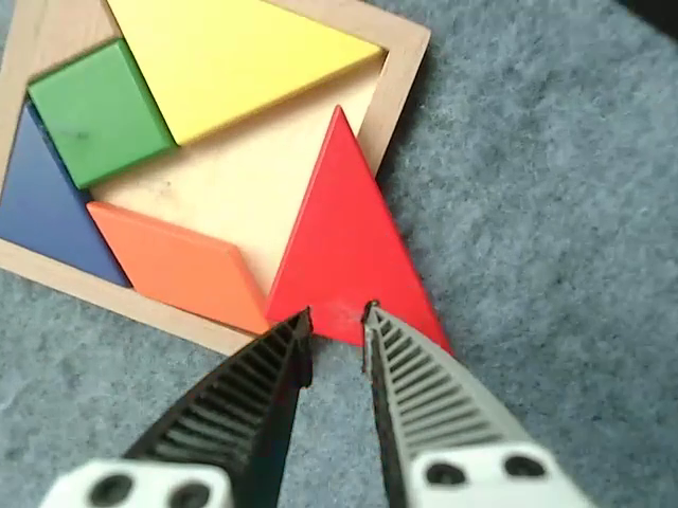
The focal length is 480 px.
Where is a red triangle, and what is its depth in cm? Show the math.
Location: (346, 259)
Edge pixels: (274, 282), (395, 228)
Span in pixels = sqrt((395 - 274)^2 + (282 - 228)^2) = 133 px
Real span: about 4.1 cm
Distance = focal length * real span / span in pixels = 480 * 4.1 / 133 = 14.8 cm
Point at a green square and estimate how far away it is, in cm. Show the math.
Location: (102, 119)
Edge pixels: (52, 139), (148, 92)
Span in pixels = sqrt((148 - 52)^2 + (139 - 92)^2) = 107 px
Real span: about 3.5 cm
Distance = focal length * real span / span in pixels = 480 * 3.5 / 107 = 15.7 cm
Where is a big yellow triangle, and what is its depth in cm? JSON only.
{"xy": [217, 60], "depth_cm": 14.1}
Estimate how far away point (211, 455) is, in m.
0.08
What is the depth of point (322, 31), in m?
0.14
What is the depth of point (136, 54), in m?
0.14
